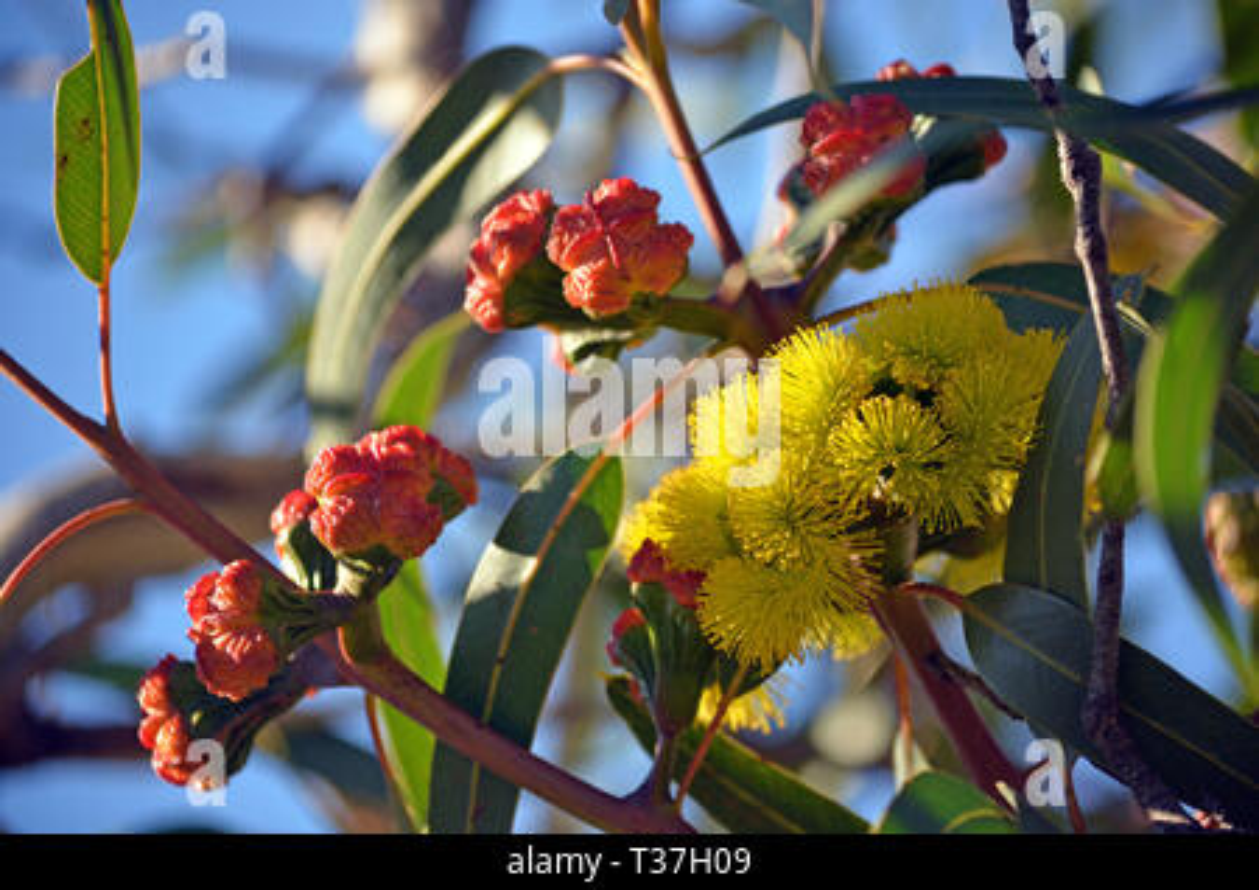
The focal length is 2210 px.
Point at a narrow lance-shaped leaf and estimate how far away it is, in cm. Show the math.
Location: (409, 586)
Edges: (409, 821), (421, 334)
Apparent size = sqrt((421 - 409)**2 + (821 - 334)**2) = 487 px
Real size ~ 11.0 cm
Distance from the camera = focal length * real size / apparent size = 2210 * 11.0 / 487 = 49.9 cm
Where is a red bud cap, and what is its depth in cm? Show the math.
Location: (387, 493)
Edges: (311, 513), (474, 474)
Apparent size = sqrt((474 - 311)**2 + (513 - 474)**2) = 168 px
Real size ~ 3.0 cm
Distance from the camera = focal length * real size / apparent size = 2210 * 3.0 / 168 = 39.5 cm
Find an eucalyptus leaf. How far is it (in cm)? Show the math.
Location: (421, 214)
Edges: (309, 449), (527, 51)
Apparent size = sqrt((527 - 309)**2 + (449 - 51)**2) = 454 px
Real size ~ 10.5 cm
Distance from the camera = focal length * real size / apparent size = 2210 * 10.5 / 454 = 51.1 cm
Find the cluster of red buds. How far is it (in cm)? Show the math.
Location: (320, 597)
Edges: (152, 762), (435, 440)
Apparent size = sqrt((435 - 152)**2 + (762 - 440)**2) = 429 px
Real size ~ 7.7 cm
Distance from the camera = focal length * real size / apparent size = 2210 * 7.7 / 429 = 39.7 cm
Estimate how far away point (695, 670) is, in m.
0.407
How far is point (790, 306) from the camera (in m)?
0.430
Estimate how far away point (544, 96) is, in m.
0.509
